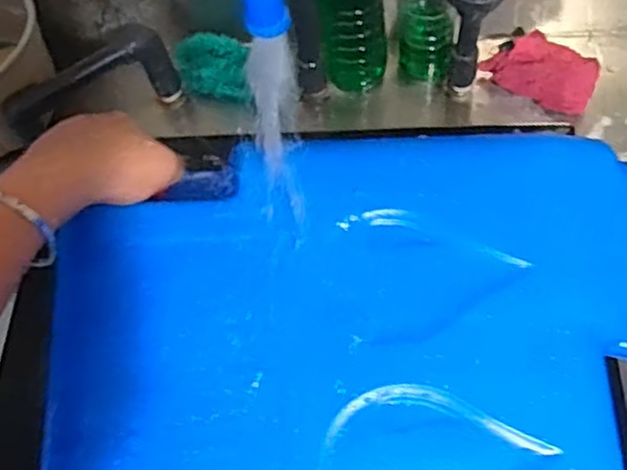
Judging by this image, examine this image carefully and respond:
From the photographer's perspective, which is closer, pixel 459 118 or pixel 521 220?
pixel 521 220

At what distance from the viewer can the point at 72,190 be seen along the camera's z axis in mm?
396

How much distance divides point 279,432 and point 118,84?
476mm

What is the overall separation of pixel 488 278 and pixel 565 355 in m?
0.07

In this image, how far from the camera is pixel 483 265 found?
0.41 metres

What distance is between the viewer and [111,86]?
73.2 centimetres

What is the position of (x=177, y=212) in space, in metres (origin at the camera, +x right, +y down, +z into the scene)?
(-0.083, -0.014, 0.437)

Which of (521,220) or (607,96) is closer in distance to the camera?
(521,220)

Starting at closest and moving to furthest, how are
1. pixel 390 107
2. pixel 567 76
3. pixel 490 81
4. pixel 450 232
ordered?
pixel 450 232 → pixel 567 76 → pixel 490 81 → pixel 390 107

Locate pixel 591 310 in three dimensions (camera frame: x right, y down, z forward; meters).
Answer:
(0.175, 0.047, 0.416)

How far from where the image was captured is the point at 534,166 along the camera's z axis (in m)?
0.44

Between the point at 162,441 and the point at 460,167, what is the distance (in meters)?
0.24

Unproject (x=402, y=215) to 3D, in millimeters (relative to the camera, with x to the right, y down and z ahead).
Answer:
(57, -12, 424)

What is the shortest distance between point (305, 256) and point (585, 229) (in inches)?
7.17

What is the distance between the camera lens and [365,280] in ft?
1.35

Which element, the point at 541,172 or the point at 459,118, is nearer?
the point at 541,172

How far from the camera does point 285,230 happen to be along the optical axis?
0.42 metres

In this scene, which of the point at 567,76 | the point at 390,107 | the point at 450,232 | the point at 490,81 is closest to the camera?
the point at 450,232

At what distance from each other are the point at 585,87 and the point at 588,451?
37.7 centimetres

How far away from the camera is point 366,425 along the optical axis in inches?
15.12

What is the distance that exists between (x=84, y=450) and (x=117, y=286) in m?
0.09

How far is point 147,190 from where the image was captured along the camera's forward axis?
44.1 cm

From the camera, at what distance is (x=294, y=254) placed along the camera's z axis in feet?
1.37
